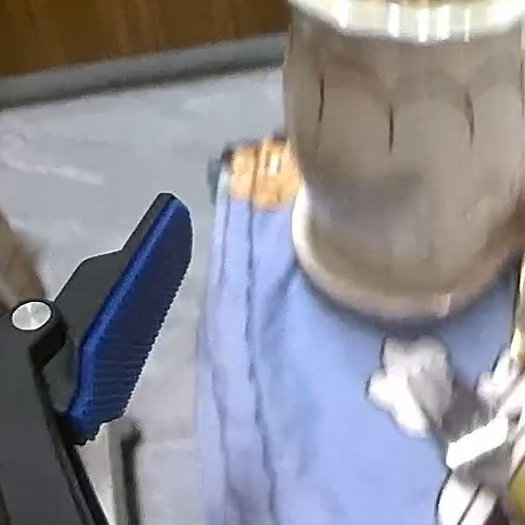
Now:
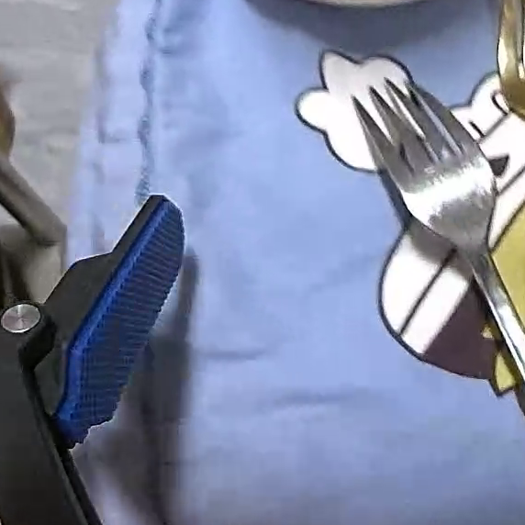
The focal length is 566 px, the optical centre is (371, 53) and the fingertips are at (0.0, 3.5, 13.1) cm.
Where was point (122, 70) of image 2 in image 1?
[231, 368]
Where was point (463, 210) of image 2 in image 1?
[490, 460]
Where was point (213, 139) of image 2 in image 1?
[308, 416]
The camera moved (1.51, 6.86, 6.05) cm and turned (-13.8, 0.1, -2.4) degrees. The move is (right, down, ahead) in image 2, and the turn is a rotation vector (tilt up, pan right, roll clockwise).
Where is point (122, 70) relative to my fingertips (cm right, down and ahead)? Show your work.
In image 1: (231, 368)
Lens distortion: too large to triangulate
Estimated depth ≈ 16.3 cm
Right of the camera ≈ -7.7 cm
Down from the camera ≈ 0.5 cm
From the fingertips = (right, down, depth) - fingertips = (-7.7, 0.5, 16.3) - (0.0, 3.5, 13.1) = (-7.7, -3.0, 3.2) cm
Would the fingertips close on that exact spot? no
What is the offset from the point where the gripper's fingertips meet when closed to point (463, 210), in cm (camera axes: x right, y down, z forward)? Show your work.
In image 1: (490, 460)
Lens distortion: too large to triangulate
Estimated depth ≈ 13.3 cm
Right of the camera = (x - centre x) * depth / focal length = (463 - 371) * 13.3 / 566 = 2.2 cm
Down from the camera = (y - centre y) * depth / focal length = (210 - 53) * 13.3 / 566 = 3.7 cm
From the fingertips = (right, down, depth) - fingertips = (2.2, 3.7, 13.3) - (0.0, 3.5, 13.1) = (2.2, 0.2, 0.2) cm
Would the fingertips close on that exact spot? maybe
